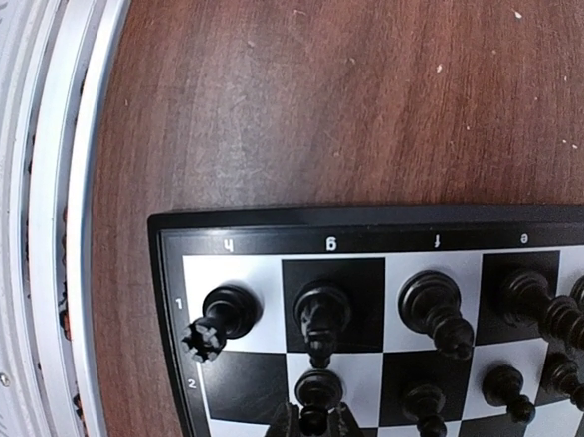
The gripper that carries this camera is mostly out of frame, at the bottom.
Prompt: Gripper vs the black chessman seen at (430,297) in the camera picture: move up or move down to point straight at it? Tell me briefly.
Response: Up in the wrist-cam view.

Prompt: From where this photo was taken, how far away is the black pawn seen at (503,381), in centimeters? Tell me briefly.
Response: Estimated at 9 cm.

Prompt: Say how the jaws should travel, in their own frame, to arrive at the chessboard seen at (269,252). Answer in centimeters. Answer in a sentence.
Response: Move the gripper 1 cm left, 4 cm up and 3 cm forward.

